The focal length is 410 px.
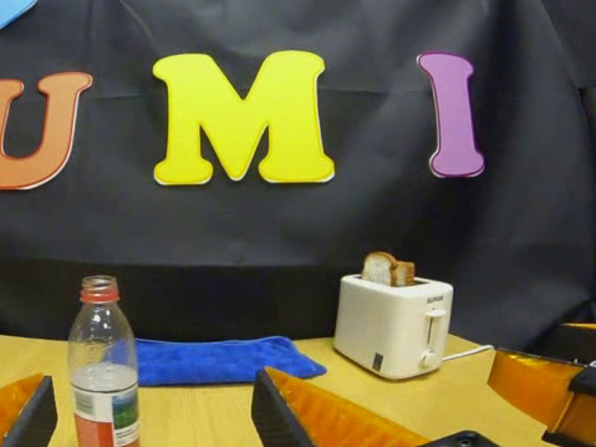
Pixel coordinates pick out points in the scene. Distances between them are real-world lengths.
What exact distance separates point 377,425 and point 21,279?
730mm

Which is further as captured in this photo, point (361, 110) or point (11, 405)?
point (361, 110)

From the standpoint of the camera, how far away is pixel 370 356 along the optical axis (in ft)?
1.890

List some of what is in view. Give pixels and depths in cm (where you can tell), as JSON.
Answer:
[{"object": "white toaster", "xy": [395, 326], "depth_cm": 54.2}, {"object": "clear water bottle", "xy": [103, 370]}, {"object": "folded blue cloth", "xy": [219, 360], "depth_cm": 56.7}]

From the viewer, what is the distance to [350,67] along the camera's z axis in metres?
0.790

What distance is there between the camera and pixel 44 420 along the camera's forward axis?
10.1 centimetres

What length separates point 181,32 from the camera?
0.717m

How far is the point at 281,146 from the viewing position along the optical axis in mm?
753

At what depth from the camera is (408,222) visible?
0.807 metres

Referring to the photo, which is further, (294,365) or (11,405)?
(294,365)

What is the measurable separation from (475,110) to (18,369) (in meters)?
1.057

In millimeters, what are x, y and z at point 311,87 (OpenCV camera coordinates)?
(43, -308, 774)

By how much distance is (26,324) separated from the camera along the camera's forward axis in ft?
1.982

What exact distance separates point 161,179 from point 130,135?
0.386ft

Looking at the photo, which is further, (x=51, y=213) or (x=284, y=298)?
(x=284, y=298)

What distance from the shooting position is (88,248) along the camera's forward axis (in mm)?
639

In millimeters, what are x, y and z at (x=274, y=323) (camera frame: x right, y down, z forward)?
(-38, 216, 749)

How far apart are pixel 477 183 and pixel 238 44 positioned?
2.013 ft
